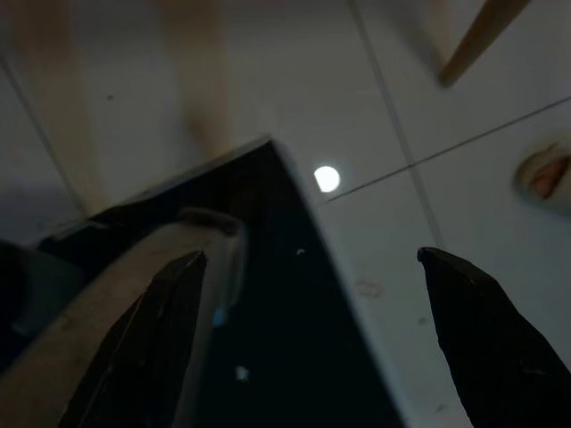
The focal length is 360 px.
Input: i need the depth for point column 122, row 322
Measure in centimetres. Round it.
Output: 8 centimetres
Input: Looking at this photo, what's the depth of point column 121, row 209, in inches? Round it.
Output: 24 inches
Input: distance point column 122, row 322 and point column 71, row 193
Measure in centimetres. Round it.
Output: 63 centimetres
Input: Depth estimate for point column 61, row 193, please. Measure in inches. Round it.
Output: 24 inches
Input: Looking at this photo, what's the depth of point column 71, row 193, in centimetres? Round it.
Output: 61 centimetres
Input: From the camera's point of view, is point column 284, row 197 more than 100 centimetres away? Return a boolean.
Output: false
